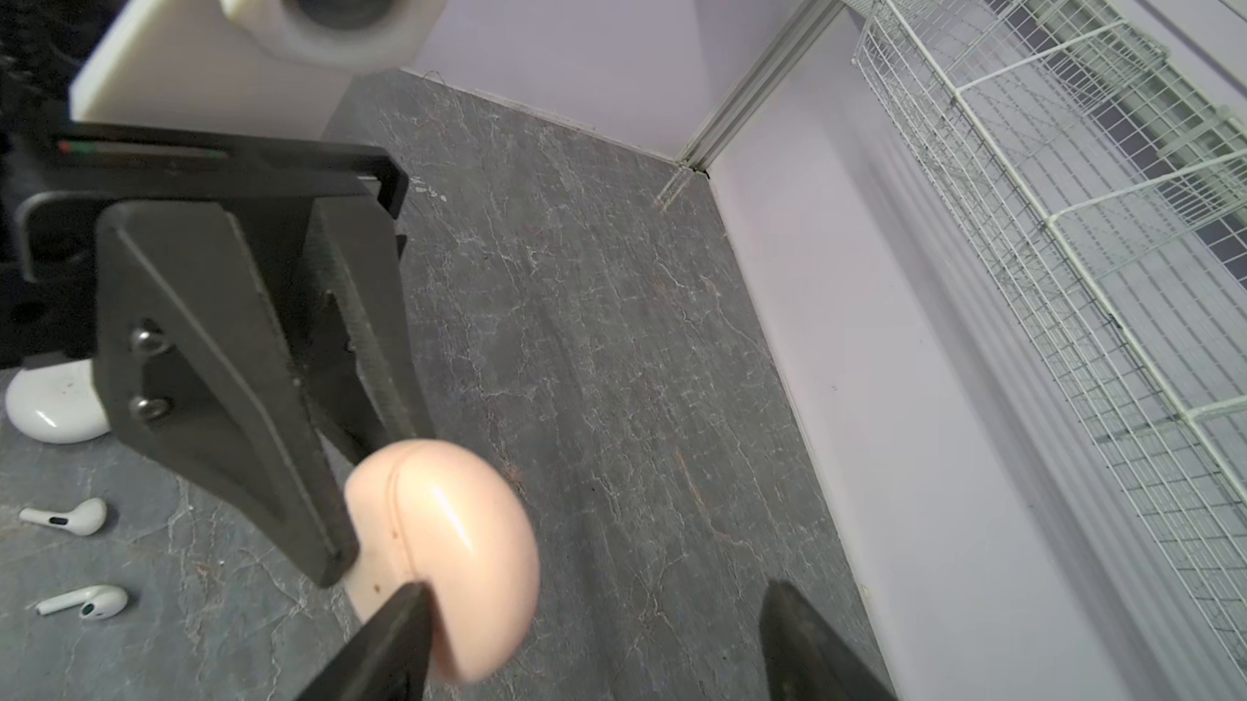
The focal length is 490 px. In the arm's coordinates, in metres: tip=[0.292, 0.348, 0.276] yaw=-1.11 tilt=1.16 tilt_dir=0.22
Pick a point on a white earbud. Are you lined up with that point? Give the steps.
White earbud: at (105, 600)
Spot straight below the gripper: (367, 683)
Gap right in the image ≈ -0.130 m
Gap up in the image ≈ 0.026 m
Image right, in the arm's axes = (cos(yaw), sin(yaw)) = (cos(-1.11), sin(-1.11)) = (0.445, -0.896)
Image up, in the arm's axes = (-sin(yaw), cos(yaw)) = (0.896, 0.445)
Move = gap right × image right + gap up × image up = -0.130 × (0.445, -0.896) + 0.026 × (0.896, 0.445) = (-0.035, 0.128) m
Target = tip + move = (0.292, 0.348) + (-0.035, 0.128) = (0.257, 0.476) m
Length of the move = √((-0.035)² + 0.128²) = 0.133 m
Lined up (within 0.02 m)? 0.133 ≥ 0.02, so no
